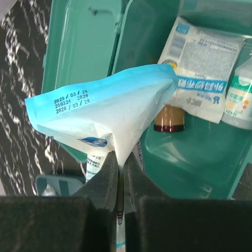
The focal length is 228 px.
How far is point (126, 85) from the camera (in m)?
0.133
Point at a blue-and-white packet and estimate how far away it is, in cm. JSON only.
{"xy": [112, 113], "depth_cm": 12.9}
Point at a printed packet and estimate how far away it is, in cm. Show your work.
Pixel: (198, 57)
Endpoints: (183, 109), (209, 30)
Span in pixels = √((209 - 183)² + (109 - 30)²) = 83 px
Real span ≈ 10.2 cm
Depth = focal length × real span / span in pixels = 228 × 10.2 / 83 = 28.0 cm
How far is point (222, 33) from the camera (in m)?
0.278
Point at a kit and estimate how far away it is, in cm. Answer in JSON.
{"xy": [217, 152], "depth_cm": 32.1}
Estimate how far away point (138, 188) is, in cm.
8.7
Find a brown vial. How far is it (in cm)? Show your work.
Pixel: (168, 119)
Endpoints: (169, 105), (169, 132)
Span in pixels = 132 - 105 = 27 px
Real span ≈ 3.7 cm
Depth = focal length × real span / span in pixels = 228 × 3.7 / 27 = 31.2 cm
